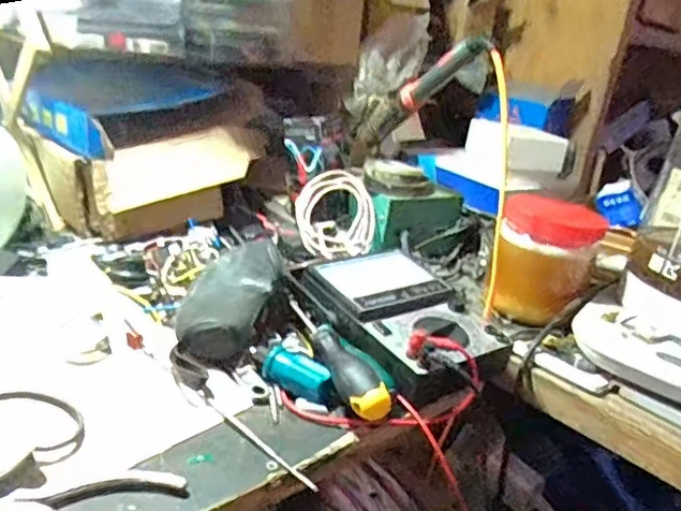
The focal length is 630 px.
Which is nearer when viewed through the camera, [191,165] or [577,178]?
[191,165]

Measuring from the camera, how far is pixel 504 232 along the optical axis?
594 mm

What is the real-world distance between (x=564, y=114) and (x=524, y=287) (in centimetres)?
54.3

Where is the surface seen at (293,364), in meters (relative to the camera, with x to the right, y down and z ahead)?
(-0.036, 0.082, 0.474)

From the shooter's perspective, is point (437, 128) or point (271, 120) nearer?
point (271, 120)

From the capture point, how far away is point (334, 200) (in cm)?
73.3

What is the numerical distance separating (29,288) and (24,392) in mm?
119

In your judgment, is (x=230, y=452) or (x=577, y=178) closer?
(x=230, y=452)

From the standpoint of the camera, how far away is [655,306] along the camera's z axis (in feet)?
1.741

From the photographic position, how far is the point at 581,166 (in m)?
1.030

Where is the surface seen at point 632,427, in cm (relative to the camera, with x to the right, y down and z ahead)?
(22.4, 13.2, 48.1)

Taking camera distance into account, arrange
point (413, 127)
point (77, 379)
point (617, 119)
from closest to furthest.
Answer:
point (77, 379) → point (413, 127) → point (617, 119)

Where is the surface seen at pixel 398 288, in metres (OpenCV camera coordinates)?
(0.051, 0.029, 0.547)

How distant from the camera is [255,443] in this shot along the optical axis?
0.422 m

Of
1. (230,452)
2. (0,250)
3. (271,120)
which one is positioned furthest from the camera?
(271,120)

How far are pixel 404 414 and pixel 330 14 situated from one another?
0.476 m

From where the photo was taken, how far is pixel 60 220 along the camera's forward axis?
2.242 ft

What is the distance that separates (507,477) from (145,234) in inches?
17.18

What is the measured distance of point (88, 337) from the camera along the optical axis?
0.486 metres

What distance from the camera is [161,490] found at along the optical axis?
1.224 ft

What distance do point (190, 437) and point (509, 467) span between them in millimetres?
322

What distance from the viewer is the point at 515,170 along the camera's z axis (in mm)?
813

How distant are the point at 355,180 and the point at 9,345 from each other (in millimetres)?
375
